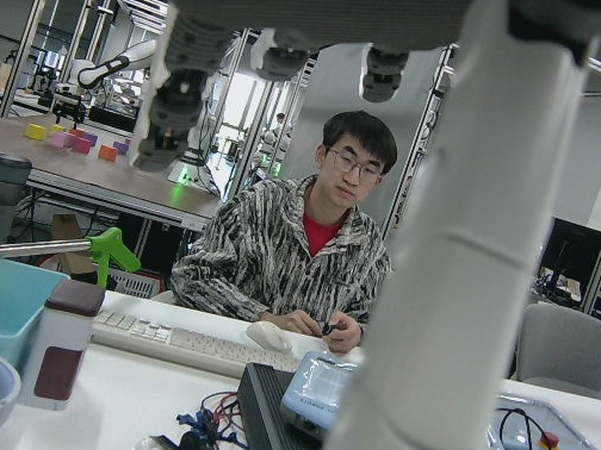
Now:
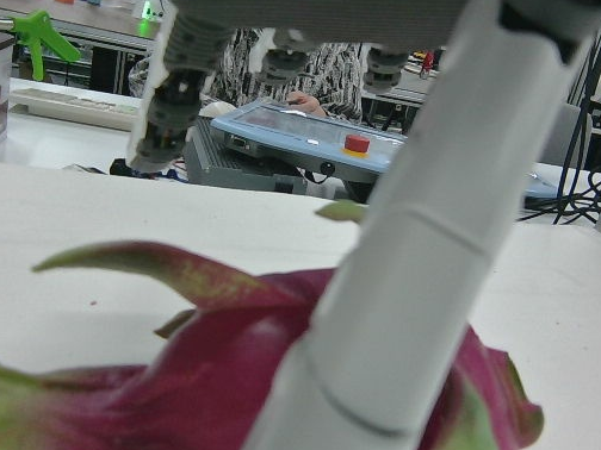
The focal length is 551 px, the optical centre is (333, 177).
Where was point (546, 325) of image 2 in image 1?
out of view
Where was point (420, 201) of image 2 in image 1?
moved
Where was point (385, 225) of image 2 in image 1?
moved
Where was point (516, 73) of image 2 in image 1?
moved
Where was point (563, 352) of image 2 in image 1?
out of view
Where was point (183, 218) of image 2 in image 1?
out of view
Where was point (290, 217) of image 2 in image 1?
out of view
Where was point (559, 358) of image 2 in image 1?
out of view
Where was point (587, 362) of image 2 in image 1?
out of view
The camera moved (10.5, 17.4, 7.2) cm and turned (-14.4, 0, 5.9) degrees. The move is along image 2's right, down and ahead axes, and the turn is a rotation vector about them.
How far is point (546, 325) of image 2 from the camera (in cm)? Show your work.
Match in image 1: out of view, so can't triangulate
Depth ≈ 34.0 cm
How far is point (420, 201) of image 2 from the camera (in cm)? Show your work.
Match in image 1: it moved, so can't triangulate
Depth ≈ 6.5 cm
